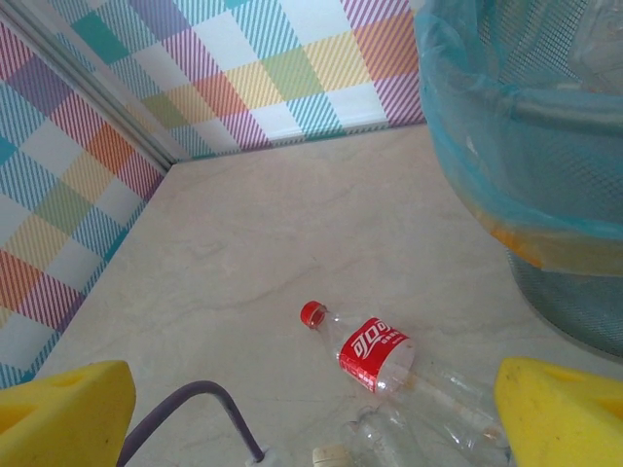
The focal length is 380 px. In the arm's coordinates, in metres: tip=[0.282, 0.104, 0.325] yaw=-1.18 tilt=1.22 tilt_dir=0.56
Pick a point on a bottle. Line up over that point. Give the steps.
Bottle: at (371, 350)
Spot straight below the gripper: below the picture
Offset right in the picture ~ -0.056 m
Offset up in the picture ~ 0.124 m
Picture right, in the arm's axes = (cos(yaw), sin(yaw)) = (cos(-1.18), sin(-1.18)) = (0.381, -0.925)
Picture up, in the arm's axes = (-sin(yaw), cos(yaw)) = (0.925, 0.381)
Move = offset right * picture right + offset up * picture up = -0.056 * (0.381, -0.925) + 0.124 * (0.925, 0.381) = (0.093, 0.099) m
New position = tip + move = (0.282, 0.104) + (0.093, 0.099) = (0.375, 0.203) m
Length of the move = sqrt(0.093**2 + 0.099**2) = 0.136 m
Already lined up (within 0.02 m)? 0.136 >= 0.02, so no
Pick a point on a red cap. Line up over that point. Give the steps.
Red cap: at (312, 313)
Spot straight below the gripper: below the picture
Offset right in the picture ~ -0.124 m
Offset up in the picture ~ 0.191 m
Picture right, in the arm's axes = (cos(yaw), sin(yaw)) = (cos(-1.18), sin(-1.18)) = (0.381, -0.925)
Picture up, in the arm's axes = (-sin(yaw), cos(yaw)) = (0.925, 0.381)
Move = offset right * picture right + offset up * picture up = -0.124 * (0.381, -0.925) + 0.191 * (0.925, 0.381) = (0.129, 0.187) m
New position = tip + move = (0.282, 0.104) + (0.129, 0.187) = (0.411, 0.291) m
Length of the move = sqrt(0.129**2 + 0.187**2) = 0.227 m
Already lined up (within 0.02 m)? 0.227 >= 0.02, so no
